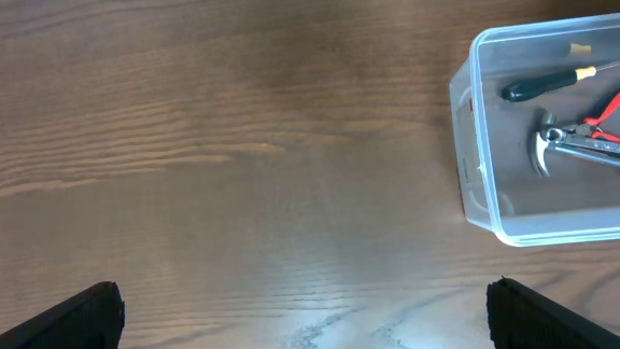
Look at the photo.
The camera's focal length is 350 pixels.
Q: For this image, determine the depth of the surface at (143, 338). [cm]
A: 39.8 cm
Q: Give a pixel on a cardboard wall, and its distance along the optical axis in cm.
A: I can't spot any cardboard wall.
Q: i need the depth for the hammer
[cm]
A: 36.9 cm
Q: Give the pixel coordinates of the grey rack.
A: The camera can't see the grey rack from here.
Q: Work out how far the black-handled screwdriver is from the camera's viewpoint. [cm]
A: 36.3 cm
Q: What distance separates the surface at (523, 185) from the surface at (522, 153), in cm?
A: 3.6 cm
